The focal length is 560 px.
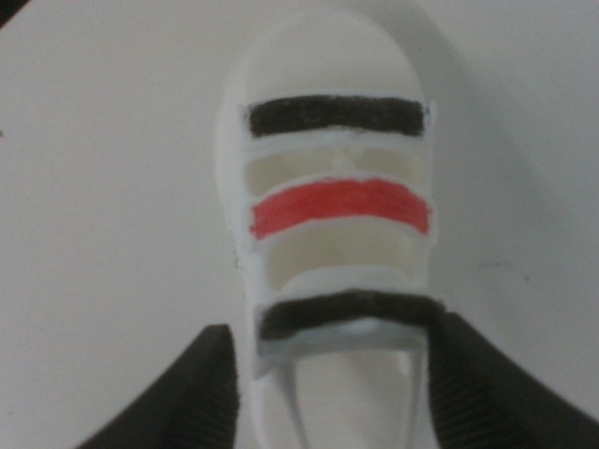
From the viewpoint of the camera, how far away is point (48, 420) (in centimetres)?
15.7

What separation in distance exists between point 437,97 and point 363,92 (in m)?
0.035

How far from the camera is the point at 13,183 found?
5.93 inches

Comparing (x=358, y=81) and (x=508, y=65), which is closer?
(x=358, y=81)

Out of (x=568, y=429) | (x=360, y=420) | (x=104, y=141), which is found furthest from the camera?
(x=104, y=141)

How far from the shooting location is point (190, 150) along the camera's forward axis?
153 mm

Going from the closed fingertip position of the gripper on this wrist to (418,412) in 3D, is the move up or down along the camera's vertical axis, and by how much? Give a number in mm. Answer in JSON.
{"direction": "down", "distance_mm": 24}

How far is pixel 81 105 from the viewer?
0.492ft

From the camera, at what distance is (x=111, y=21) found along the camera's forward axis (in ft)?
0.487

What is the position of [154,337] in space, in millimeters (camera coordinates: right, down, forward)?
(-40, 31, 157)

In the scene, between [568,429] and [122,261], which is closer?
[568,429]

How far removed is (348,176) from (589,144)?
3.26 inches

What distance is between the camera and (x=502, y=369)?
0.091 metres

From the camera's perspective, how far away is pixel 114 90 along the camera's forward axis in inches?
5.91

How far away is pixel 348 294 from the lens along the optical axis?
0.385 feet

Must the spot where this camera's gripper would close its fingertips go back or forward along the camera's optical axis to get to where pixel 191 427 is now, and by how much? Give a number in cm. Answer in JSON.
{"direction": "back", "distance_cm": 3.1}

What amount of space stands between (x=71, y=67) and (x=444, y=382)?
0.119 metres

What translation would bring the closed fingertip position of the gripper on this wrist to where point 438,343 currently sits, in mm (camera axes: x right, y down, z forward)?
(19, -5, -5)

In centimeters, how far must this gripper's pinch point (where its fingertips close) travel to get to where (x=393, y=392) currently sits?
1.4

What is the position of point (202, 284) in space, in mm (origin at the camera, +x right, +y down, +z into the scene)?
(-26, 17, 156)

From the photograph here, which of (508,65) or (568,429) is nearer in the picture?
(568,429)

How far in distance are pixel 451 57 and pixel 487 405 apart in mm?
101

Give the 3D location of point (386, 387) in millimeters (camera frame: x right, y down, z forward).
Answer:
(19, 35, 121)

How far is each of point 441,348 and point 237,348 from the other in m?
0.065

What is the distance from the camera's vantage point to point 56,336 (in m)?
0.155

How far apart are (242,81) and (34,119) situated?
5.5 centimetres

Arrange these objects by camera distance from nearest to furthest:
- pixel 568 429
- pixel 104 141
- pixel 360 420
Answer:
1. pixel 568 429
2. pixel 360 420
3. pixel 104 141
